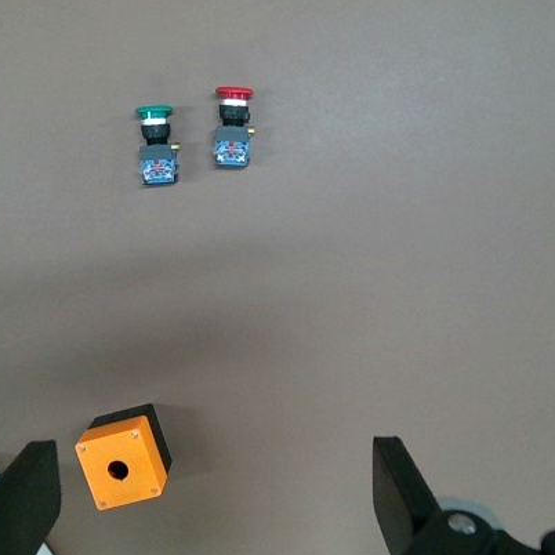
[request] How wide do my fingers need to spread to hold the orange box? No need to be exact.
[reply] 9 cm.
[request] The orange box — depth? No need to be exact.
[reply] 55 cm.
